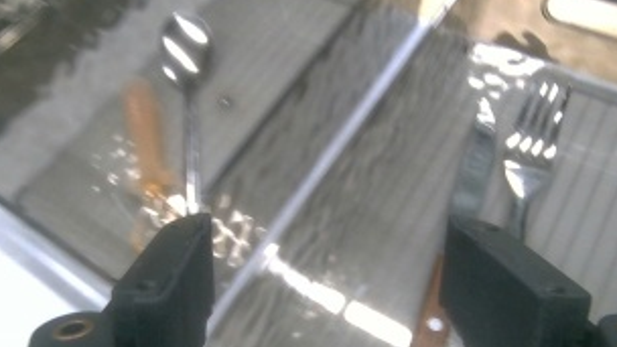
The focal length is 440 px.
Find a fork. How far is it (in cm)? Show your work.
Pixel: (530, 143)
Endpoints: (505, 154), (550, 164)
Size in the image = √((550 − 505)² + (164 − 154)²) = 46 px
Actual size ≈ 2.5 cm
Distance = focal length × actual size / size in the image = 440 × 2.5 / 46 = 23.9 cm
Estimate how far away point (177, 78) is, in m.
0.289
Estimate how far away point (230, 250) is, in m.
0.210
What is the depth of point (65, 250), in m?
0.252
